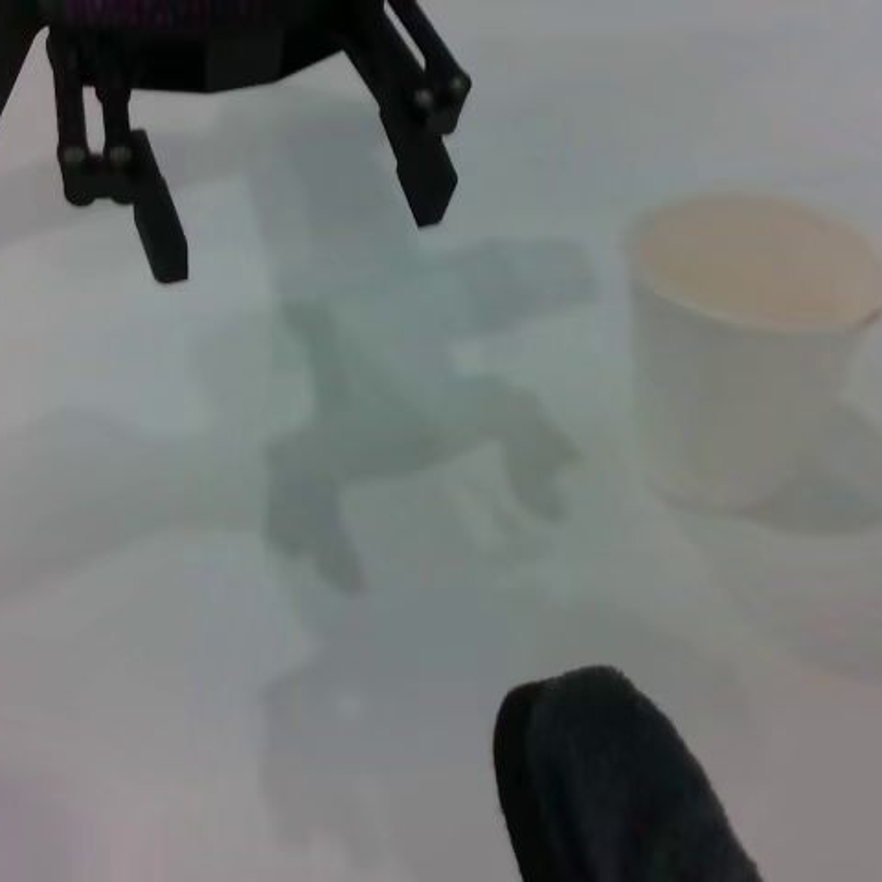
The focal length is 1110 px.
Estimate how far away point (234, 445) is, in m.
0.388
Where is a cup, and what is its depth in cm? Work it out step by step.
Position in the image: (759, 293)
Endpoints: (755, 197), (767, 497)
Size in pixels = √((767 − 755)² + (497 − 197)²) = 300 px
Real size ≈ 9.6 cm
Distance = focal length × real size ÷ size in pixels = 1110 × 9.6 ÷ 300 = 35.5 cm
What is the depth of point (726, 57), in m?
0.612
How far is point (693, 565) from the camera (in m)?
0.346
